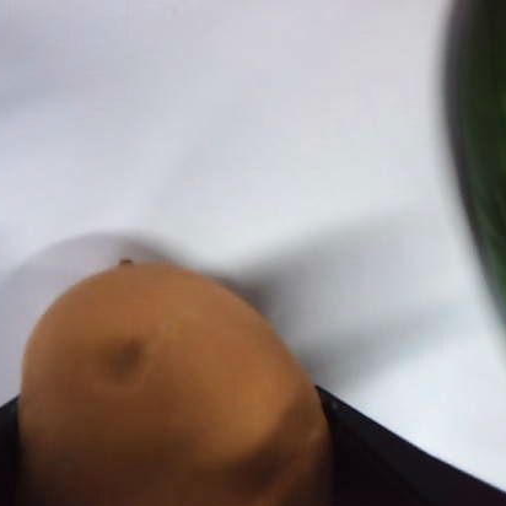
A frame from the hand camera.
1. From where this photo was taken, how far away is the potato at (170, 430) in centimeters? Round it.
9 cm
